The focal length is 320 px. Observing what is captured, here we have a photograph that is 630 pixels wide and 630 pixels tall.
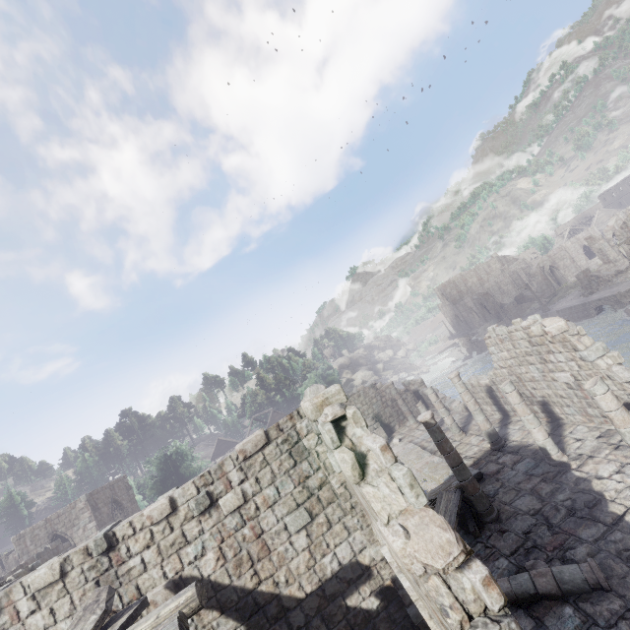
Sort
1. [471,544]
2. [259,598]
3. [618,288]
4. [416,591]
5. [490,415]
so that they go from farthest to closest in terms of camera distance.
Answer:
1. [618,288]
2. [490,415]
3. [471,544]
4. [259,598]
5. [416,591]

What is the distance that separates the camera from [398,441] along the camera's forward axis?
23.9m

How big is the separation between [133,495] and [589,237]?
63326 millimetres

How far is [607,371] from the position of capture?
11086 mm

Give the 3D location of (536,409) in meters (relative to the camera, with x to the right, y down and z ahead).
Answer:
(10.80, 4.62, 15.32)

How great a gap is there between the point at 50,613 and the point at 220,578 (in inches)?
142

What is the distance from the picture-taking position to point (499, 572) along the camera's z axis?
29.3 feet

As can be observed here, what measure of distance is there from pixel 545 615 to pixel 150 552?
9.22 meters

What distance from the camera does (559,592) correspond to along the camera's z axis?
24.3 ft

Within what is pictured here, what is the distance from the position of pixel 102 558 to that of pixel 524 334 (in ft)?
52.7

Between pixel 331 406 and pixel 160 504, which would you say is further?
pixel 160 504

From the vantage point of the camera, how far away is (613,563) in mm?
7531

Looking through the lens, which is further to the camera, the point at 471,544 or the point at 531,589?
the point at 471,544

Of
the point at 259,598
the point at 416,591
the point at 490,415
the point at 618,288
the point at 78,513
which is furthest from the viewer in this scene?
the point at 618,288

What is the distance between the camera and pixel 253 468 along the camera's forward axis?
795 centimetres

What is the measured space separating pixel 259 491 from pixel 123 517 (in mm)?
29700

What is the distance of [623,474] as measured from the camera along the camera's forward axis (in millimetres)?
9703

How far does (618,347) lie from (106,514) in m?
45.2

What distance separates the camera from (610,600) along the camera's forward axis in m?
6.84

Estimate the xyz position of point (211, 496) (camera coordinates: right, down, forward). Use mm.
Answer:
(-2528, 4421, 7668)

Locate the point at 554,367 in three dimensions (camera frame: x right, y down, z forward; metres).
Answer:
(9.96, 2.19, 13.09)

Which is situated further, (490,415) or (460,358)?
(460,358)

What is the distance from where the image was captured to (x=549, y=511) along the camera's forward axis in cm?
998
